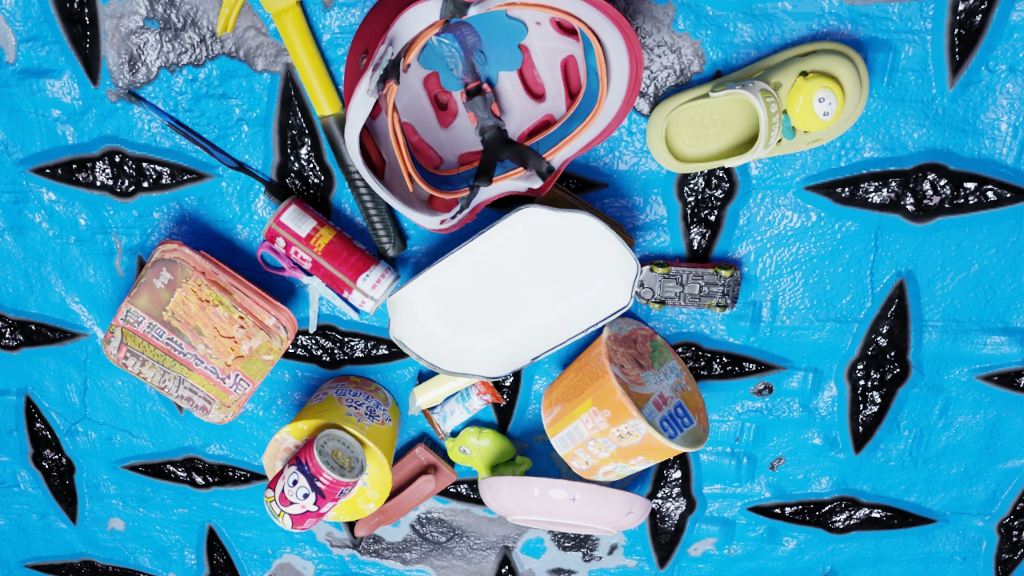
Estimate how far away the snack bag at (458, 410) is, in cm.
83.7
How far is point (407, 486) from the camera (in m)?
0.847
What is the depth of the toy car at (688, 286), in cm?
73.5
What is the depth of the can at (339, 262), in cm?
73.3
